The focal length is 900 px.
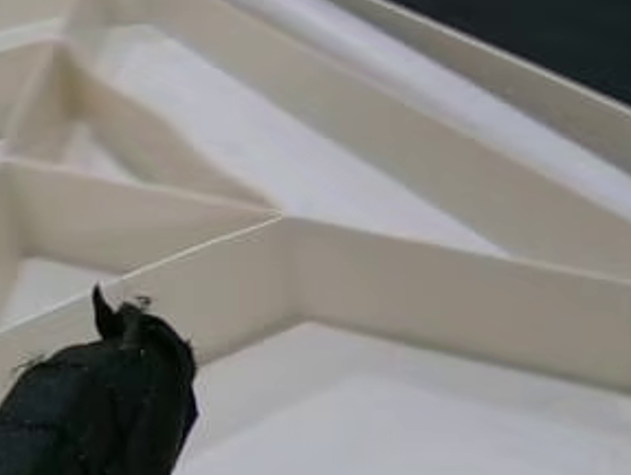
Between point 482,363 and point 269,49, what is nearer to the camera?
point 482,363

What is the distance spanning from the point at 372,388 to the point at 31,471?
17.0 cm

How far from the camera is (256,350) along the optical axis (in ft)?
0.806

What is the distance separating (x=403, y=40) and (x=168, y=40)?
124mm

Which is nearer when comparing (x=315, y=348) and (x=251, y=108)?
(x=315, y=348)

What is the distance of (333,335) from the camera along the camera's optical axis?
24.9 cm

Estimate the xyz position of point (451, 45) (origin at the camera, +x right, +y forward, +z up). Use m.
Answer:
(0.053, 0.340, 0.073)

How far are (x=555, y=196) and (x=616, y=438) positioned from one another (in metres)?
0.083

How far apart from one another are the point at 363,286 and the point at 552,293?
0.051 m

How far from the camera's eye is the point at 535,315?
0.759ft

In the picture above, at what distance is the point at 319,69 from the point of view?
0.355 meters

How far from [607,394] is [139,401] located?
6.41 inches

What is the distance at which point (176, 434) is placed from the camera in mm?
105

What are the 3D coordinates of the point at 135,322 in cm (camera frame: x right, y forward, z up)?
(-2.0, 10.4, -1.0)

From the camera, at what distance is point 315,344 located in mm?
248

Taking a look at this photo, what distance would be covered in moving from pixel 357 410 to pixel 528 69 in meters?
0.146

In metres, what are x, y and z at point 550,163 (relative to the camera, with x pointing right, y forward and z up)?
(0.074, 0.276, 0.023)

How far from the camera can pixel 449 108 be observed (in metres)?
0.305

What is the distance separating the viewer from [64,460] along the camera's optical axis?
0.074 meters

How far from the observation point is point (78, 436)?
7.7 cm
